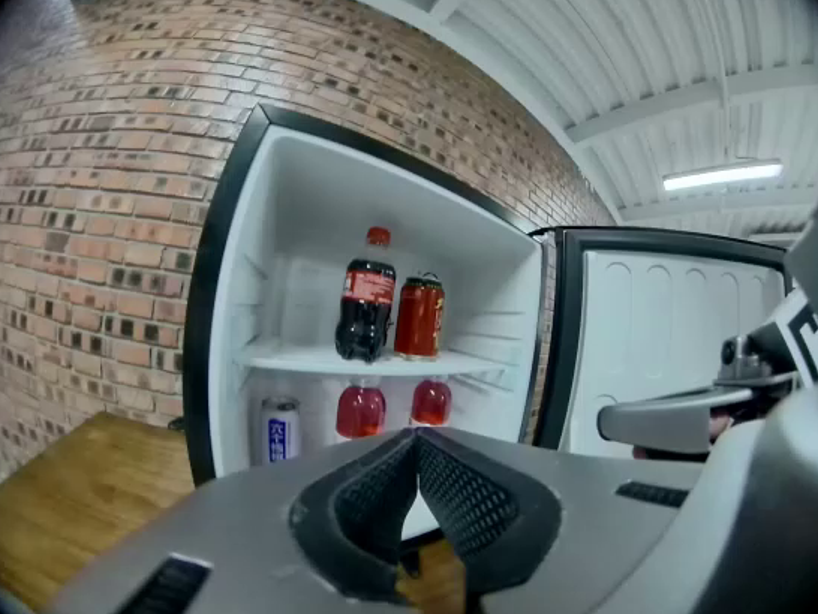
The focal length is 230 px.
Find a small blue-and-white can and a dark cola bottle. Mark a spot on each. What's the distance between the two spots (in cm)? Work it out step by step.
Small blue-and-white can: at (279, 429), depth ≈ 23.0 cm
Dark cola bottle: at (366, 313), depth ≈ 24.6 cm
Difference across the image ≈ 17.3 cm
Depth difference = 24.6 - 23.0 = 1.6 cm
Distance = sqrt(difference across the image^2 + depth difference^2) = sqrt(17.3^2 + 1.6^2) = 17.4 cm
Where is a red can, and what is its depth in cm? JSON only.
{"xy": [417, 318], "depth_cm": 31.2}
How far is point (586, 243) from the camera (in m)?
0.27
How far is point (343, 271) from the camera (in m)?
0.38
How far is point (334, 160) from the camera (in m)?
0.19
